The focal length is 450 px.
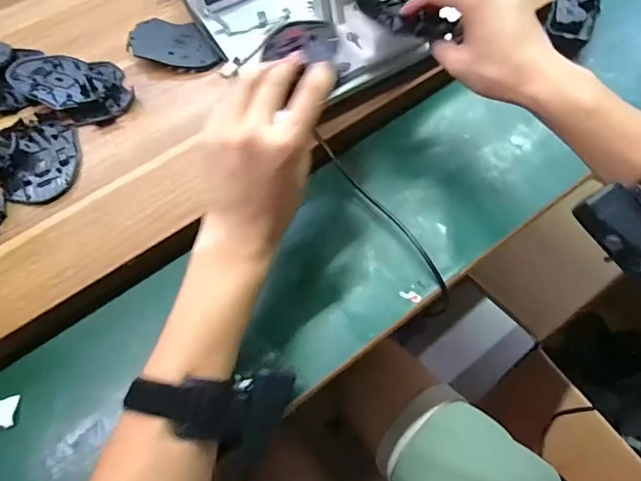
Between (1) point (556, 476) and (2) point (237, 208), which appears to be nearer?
(2) point (237, 208)

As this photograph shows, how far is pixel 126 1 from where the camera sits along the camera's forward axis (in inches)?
24.53

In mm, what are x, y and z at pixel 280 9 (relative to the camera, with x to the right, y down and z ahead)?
(-46, -275, 514)

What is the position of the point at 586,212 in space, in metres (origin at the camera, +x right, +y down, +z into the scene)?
(0.180, -0.019, 0.283)

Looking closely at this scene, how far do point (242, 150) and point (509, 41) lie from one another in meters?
0.216

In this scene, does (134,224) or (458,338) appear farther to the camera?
(458,338)

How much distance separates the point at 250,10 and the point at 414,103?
228 mm

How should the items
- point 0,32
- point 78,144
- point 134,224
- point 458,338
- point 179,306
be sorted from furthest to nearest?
point 458,338
point 0,32
point 78,144
point 134,224
point 179,306

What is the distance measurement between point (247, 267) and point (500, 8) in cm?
27.0

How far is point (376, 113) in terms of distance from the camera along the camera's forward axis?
46.2 centimetres

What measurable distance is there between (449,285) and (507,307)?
1.270 feet

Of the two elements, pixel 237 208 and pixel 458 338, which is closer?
pixel 237 208

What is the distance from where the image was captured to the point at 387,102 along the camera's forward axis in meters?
0.458

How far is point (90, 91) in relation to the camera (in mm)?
521

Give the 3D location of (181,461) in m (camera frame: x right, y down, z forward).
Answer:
(-0.081, 0.131, 0.297)

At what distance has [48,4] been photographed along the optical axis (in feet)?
2.117

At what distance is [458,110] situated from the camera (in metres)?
0.470

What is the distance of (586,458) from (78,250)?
0.725 meters

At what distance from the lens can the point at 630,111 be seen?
0.288 m

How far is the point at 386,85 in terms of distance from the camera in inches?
17.60

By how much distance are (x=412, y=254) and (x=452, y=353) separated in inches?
30.38

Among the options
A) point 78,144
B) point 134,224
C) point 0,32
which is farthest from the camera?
point 0,32

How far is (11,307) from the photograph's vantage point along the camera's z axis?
410 mm
